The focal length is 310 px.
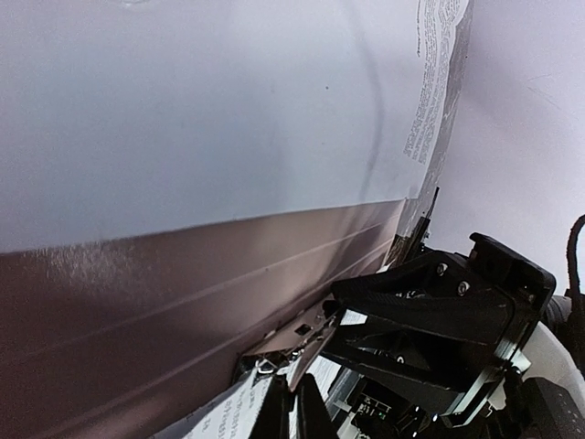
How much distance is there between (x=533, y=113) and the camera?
459mm

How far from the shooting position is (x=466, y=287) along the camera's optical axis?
0.14 m

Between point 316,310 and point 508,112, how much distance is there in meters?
0.62

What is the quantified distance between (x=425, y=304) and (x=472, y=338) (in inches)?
1.05

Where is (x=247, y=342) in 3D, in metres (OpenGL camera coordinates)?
(-0.012, -0.038, -0.093)

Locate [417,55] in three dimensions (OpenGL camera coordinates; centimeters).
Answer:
(6.8, 8.5, -13.6)

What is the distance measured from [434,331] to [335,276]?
0.05m

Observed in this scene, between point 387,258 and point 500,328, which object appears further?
point 387,258

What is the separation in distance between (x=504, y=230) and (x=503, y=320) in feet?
2.04

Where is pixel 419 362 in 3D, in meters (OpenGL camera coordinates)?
(0.063, -0.066, -0.126)

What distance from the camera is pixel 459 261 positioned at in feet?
0.50

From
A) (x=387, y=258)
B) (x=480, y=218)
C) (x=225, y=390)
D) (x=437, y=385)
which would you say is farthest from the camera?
(x=480, y=218)

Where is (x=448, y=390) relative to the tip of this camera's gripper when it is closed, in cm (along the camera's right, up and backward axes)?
(7.1, -2.2, -2.1)

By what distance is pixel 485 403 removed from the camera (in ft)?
0.42

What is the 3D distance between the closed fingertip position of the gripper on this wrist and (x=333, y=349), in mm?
39

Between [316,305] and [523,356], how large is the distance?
11.0 centimetres

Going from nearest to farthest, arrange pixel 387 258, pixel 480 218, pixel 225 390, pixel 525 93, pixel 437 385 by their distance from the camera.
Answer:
pixel 225 390
pixel 437 385
pixel 387 258
pixel 525 93
pixel 480 218

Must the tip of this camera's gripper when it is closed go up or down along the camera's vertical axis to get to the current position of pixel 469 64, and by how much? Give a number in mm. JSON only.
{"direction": "up", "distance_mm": 365}

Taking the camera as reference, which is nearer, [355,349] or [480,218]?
[355,349]

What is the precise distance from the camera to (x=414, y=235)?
1.463 ft

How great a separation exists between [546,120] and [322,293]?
0.63 m

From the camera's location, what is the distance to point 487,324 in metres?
0.11

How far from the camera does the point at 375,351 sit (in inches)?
5.37

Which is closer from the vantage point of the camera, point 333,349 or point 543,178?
point 333,349

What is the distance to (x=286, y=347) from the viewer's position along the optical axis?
4.04 inches

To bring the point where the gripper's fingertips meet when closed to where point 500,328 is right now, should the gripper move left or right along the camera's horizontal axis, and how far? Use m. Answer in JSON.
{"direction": "right", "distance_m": 0.088}

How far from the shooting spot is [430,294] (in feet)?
0.51
